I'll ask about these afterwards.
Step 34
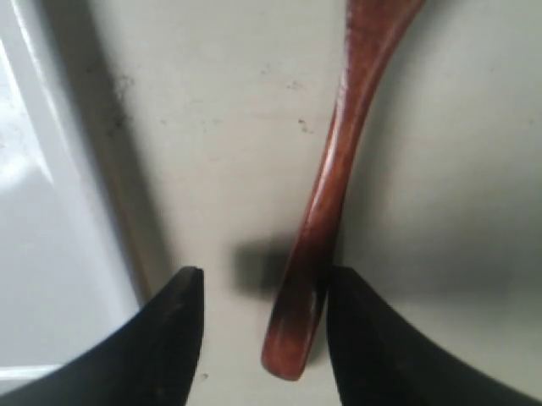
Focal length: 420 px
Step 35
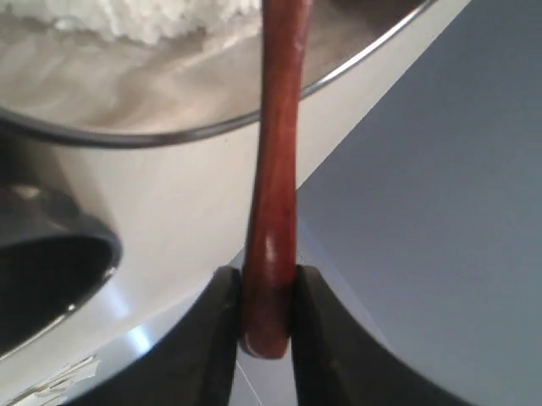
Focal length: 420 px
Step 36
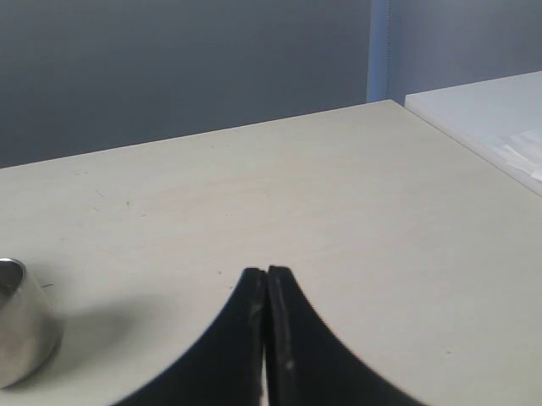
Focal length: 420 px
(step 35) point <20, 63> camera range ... 14 cm
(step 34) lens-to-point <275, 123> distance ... 11 cm
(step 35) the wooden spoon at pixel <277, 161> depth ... 10 cm
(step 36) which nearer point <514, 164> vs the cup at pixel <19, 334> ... The cup at pixel <19, 334>
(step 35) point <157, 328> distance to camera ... 74 cm
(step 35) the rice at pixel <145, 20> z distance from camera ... 15 cm
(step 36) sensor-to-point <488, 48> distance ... 109 cm
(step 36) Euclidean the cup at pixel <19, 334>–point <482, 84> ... 73 cm
